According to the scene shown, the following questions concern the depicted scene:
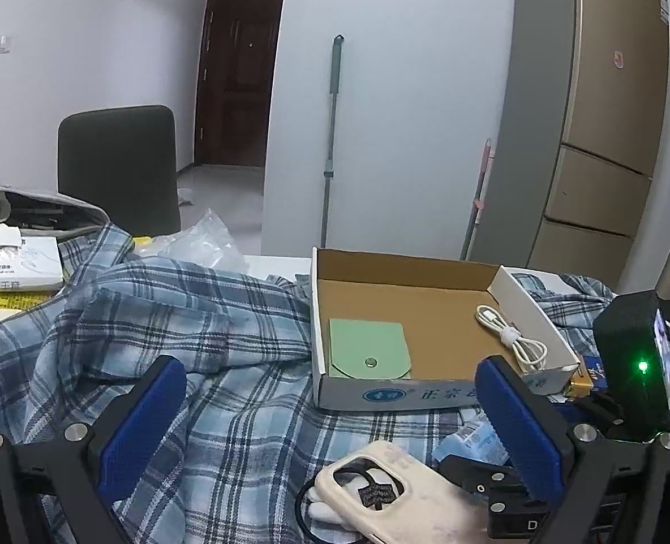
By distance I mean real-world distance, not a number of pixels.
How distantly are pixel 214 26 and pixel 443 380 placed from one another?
4263 mm

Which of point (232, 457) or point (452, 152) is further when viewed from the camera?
point (452, 152)

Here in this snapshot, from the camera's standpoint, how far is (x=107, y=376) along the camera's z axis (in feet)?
0.660

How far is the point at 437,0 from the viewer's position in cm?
102.0

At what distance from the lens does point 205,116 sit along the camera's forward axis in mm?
3556

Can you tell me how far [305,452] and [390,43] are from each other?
4.488 feet

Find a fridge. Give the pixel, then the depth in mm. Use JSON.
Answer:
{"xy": [597, 112], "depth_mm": 778}

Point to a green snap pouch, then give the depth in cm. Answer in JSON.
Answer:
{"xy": [368, 347], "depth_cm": 30.0}

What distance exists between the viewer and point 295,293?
34.6 centimetres

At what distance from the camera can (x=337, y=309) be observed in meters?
0.351

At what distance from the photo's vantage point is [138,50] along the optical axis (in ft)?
6.371

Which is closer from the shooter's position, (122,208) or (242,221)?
(122,208)

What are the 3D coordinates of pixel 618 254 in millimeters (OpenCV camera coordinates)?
(1115, -53, 1029)

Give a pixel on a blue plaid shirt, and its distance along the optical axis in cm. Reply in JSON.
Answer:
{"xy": [196, 327], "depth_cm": 24.3}

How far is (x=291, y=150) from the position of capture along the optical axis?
4.280ft

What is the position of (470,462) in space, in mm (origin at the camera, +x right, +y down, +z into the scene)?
(80, 114, 173)

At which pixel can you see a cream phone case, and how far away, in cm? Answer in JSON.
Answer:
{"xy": [406, 514], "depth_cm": 15.2}

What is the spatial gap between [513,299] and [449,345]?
0.380 ft

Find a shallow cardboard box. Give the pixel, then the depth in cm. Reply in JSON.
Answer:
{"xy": [315, 304], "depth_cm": 28.6}

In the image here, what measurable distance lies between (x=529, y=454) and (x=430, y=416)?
19.6 cm

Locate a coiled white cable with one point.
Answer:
[516, 339]

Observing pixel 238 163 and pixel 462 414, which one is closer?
pixel 462 414

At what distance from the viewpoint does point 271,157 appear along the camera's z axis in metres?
1.314
